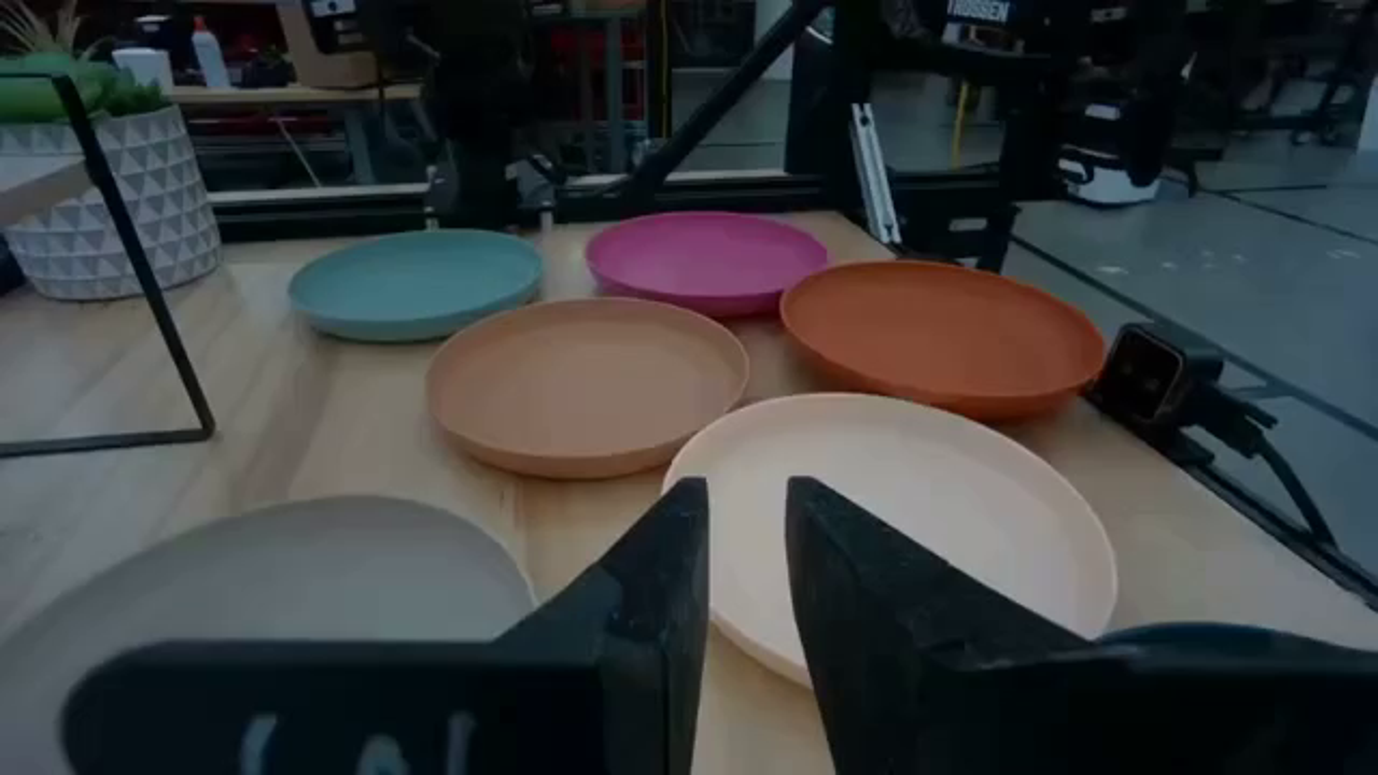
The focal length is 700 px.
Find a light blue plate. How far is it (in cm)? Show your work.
Position in the image: (399, 289)
Edge pixels: (289, 297), (538, 276)
Span in pixels = sqrt((538 - 289)^2 + (297 - 276)^2) = 250 px
Actual span: about 17.7 cm
Distance from the camera = focal length * actual span / span in pixels = 700 * 17.7 / 250 = 49.6 cm
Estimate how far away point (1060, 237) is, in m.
3.476
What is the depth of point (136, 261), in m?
0.325
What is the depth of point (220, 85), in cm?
254.9
